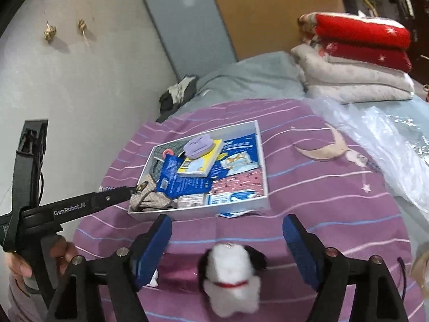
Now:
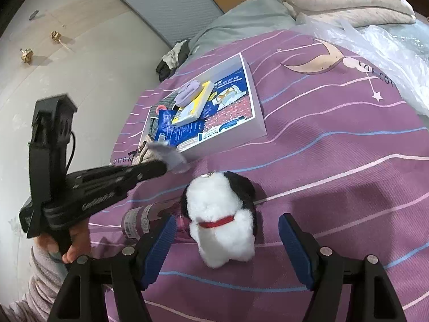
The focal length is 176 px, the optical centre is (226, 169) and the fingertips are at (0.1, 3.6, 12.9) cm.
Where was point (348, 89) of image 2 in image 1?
[345, 181]
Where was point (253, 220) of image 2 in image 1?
[260, 284]
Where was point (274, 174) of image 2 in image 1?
[276, 249]
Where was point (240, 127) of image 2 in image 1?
[251, 202]
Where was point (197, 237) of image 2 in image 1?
[210, 293]
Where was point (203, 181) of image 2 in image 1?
[228, 252]
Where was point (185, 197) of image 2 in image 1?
[206, 260]
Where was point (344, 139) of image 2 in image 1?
[335, 228]
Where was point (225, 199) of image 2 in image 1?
[245, 268]
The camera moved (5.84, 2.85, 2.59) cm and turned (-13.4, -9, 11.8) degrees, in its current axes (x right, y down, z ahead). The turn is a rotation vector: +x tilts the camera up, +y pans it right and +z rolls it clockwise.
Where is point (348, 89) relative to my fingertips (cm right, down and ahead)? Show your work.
Same point in image 1: (345, 181)
Lens distortion: too large to triangulate
Estimated depth ≈ 16.1 cm
Right of the camera ≈ 15.0 cm
Down from the camera ≈ -9.9 cm
From the fingertips = (right, down, depth) − fingertips = (15.0, -9.9, 16.1) − (0.1, 3.6, 12.9) = (14.9, -13.5, 3.2) cm
Between the fingers? no
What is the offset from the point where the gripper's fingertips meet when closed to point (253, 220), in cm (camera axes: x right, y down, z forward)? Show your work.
Same point in image 1: (260, 284)
Lens distortion: too large to triangulate
Estimated depth ≈ 14.0 cm
Right of the camera ≈ 2.2 cm
Down from the camera ≈ 4.2 cm
From the fingertips = (right, down, depth) − fingertips = (2.2, 4.2, 14.0) − (0.1, 3.6, 12.9) = (2.1, 0.6, 1.1) cm
Between the fingers? maybe
